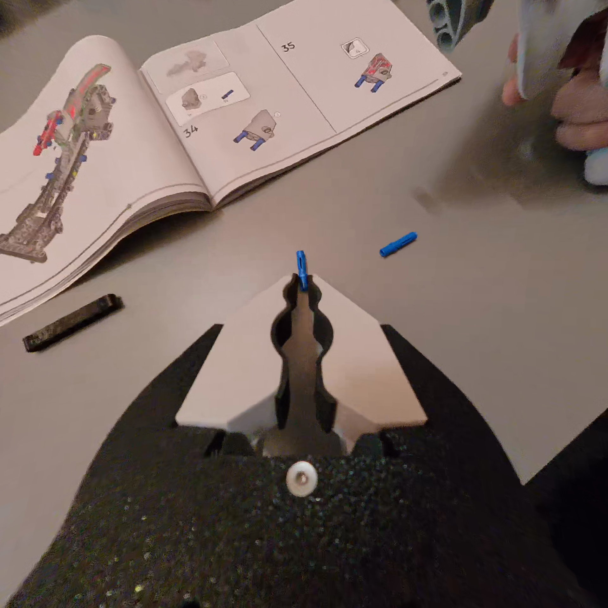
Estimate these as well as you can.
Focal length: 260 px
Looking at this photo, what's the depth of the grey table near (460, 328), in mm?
Around 145 mm.
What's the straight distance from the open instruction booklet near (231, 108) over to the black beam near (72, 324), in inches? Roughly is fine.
Best guess: 7 in.
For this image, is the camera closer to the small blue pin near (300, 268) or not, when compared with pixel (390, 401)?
nope
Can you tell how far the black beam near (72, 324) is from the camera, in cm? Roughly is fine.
15 cm from the camera.
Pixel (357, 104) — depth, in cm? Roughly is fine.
18 cm from the camera.
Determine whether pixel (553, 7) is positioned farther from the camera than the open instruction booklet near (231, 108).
nope
